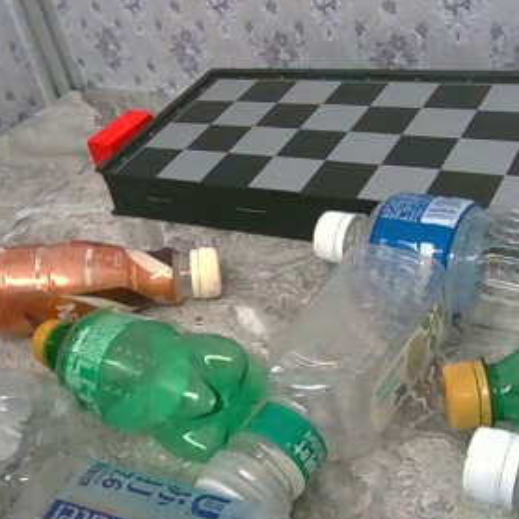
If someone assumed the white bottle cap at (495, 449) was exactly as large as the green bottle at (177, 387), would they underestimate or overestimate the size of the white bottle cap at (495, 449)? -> Overestimate
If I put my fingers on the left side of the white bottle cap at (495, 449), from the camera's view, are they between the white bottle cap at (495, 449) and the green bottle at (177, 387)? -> Yes
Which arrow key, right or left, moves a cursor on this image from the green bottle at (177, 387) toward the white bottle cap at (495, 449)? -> Right
